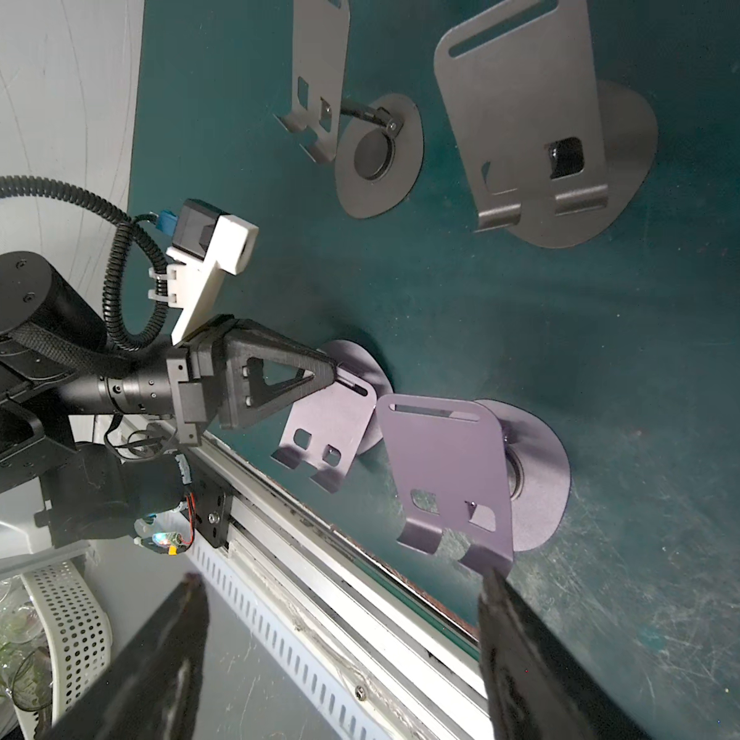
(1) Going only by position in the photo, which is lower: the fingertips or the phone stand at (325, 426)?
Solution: The fingertips
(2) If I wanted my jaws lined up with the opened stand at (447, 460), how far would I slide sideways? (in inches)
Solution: 1.8 to the right
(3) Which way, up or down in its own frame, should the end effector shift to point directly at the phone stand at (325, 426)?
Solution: down
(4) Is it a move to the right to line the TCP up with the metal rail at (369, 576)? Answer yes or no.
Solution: Yes
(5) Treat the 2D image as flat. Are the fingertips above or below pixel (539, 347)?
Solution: Below
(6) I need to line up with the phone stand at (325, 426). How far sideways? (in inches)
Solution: 0.6 to the left
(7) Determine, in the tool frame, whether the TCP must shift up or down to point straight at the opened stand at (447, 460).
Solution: down
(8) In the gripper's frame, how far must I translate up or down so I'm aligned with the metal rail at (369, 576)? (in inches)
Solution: 8.1 down
